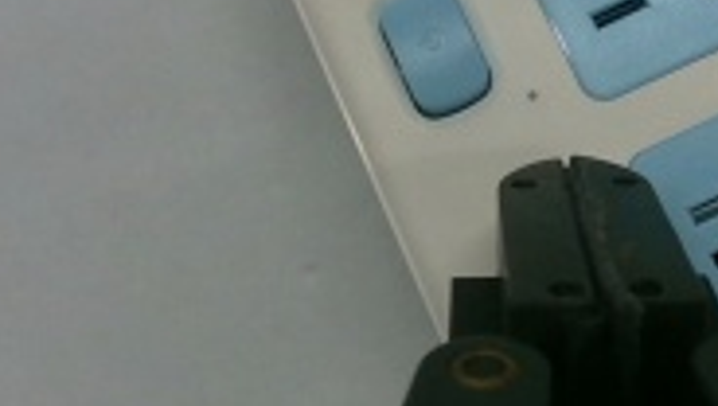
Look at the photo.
Order the strip at x=591, y=56 and the surface at x=76, y=384 by distance to the camera: which is closest?
I'd say the strip at x=591, y=56.
Who's farther from the camera here, the surface at x=294, y=404 or the blue switch button at x=431, y=52?
The surface at x=294, y=404 is further.
Taking the surface at x=474, y=376 as the closer one, how much farther is the surface at x=169, y=115? No need to be exact.
by 86 millimetres
What is the distance between the camera and the surface at x=696, y=259? No need to be exact.
Its depth is about 104 millimetres.
Can you tell how far the surface at x=509, y=1 is from the camera? No need to be exact.
It's 114 millimetres away.
For this image, determine the depth of the surface at x=431, y=236. No need to be exact.
Roughly 114 millimetres from the viewpoint.
